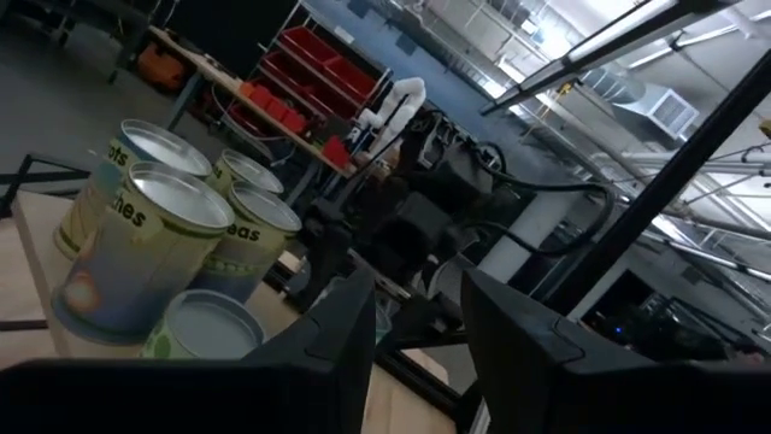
How far should the end effector advance along its axis to be level with the green-dotted can at (x=207, y=329) in cm? A rough figure will do. Digits only.
9
The green-dotted can at (x=207, y=329) is the target. How far do I shift sideways and vertically to align in cm? A rough figure will do.
left by 12, down by 8
